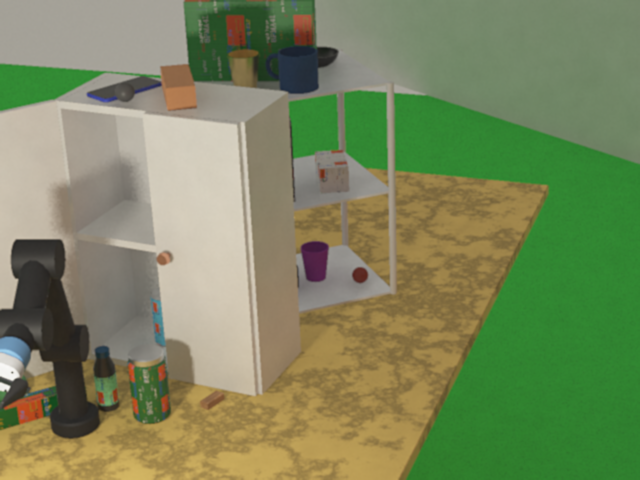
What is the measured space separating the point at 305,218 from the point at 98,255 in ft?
2.74

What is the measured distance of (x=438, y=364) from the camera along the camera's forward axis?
9.158 feet

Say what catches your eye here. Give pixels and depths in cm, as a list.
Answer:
- cup (244, 67): 283.6 cm
- bottle (105, 380): 263.6 cm

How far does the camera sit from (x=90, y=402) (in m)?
2.64

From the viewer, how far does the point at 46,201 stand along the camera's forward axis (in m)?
2.68

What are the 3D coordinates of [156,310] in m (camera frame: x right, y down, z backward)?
(-0.358, 0.154, -2.840)

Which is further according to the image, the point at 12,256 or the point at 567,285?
the point at 567,285

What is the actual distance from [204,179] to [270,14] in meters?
0.52

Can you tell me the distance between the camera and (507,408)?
4224 mm

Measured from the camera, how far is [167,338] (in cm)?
273.3

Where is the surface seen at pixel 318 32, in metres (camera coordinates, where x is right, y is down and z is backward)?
(-0.009, -1.247, -7.792)

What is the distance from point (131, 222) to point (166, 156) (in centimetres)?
28.6

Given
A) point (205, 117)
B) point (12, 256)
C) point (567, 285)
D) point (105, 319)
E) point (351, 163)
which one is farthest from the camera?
point (567, 285)

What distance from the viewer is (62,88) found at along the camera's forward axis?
7.54m

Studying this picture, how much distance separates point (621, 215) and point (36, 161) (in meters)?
3.50

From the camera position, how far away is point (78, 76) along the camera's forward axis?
25.400 feet

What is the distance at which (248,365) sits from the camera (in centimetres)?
267.1

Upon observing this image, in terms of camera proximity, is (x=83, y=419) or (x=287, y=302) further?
(x=287, y=302)
